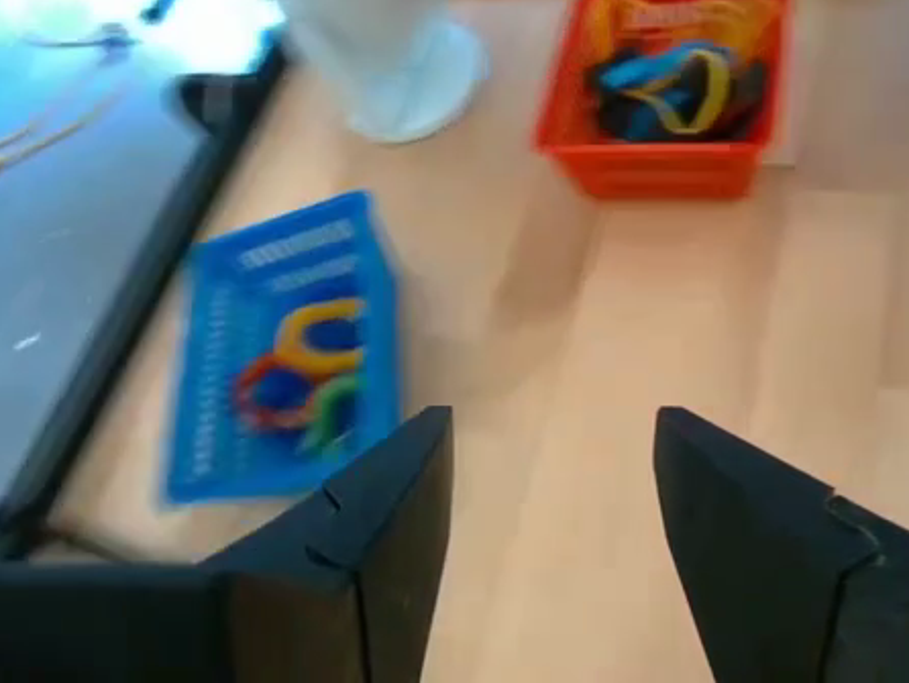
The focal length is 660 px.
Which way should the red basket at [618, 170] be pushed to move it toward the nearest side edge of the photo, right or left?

right

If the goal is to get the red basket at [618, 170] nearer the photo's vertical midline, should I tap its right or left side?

right

